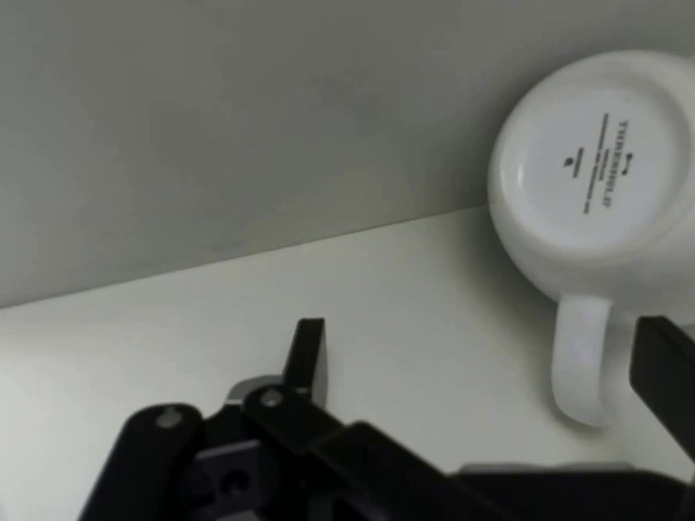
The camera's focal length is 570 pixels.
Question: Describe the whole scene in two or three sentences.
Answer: A white mug lies tipped over on a pale surface, with its base and printed markings facing the camera. A plain grey surface fills the upper part of the view. Black gripper parts reach in from the bottom and right edges.

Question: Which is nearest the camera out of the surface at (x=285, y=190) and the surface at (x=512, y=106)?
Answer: surface at (x=285, y=190)

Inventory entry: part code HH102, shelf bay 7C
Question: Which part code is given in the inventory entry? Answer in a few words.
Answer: HH102

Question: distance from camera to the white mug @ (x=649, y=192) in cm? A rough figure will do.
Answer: 17

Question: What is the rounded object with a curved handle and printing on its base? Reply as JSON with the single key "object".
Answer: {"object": "mug"}

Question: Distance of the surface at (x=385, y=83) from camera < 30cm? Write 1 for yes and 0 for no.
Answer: 1

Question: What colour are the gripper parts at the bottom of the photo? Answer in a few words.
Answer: Black

